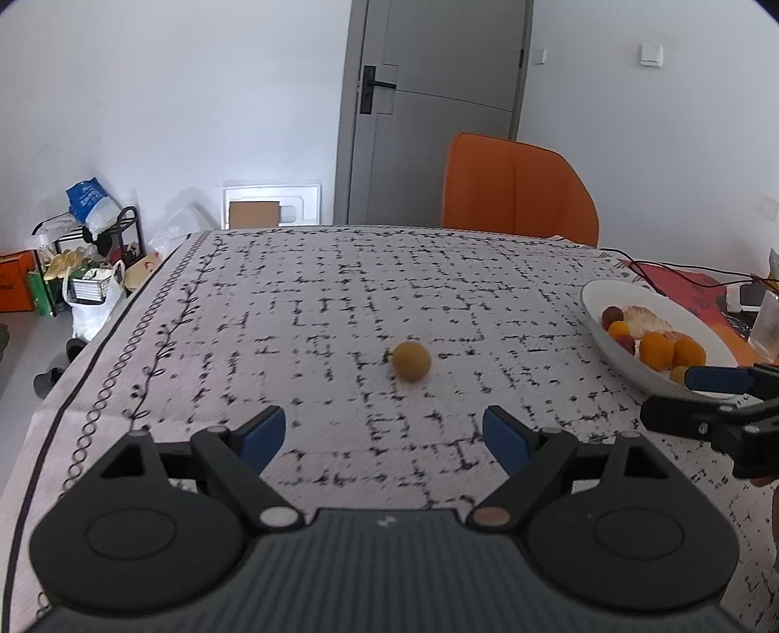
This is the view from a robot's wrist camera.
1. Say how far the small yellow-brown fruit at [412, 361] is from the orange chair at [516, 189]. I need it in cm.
The Euclidean distance from the small yellow-brown fruit to the orange chair measures 73cm.
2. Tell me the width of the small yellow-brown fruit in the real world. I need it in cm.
The small yellow-brown fruit has a width of 3cm.
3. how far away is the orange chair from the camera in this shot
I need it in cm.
The orange chair appears at a camera distance of 80cm.
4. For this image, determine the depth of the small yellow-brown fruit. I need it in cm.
The small yellow-brown fruit appears at a camera distance of 24cm.
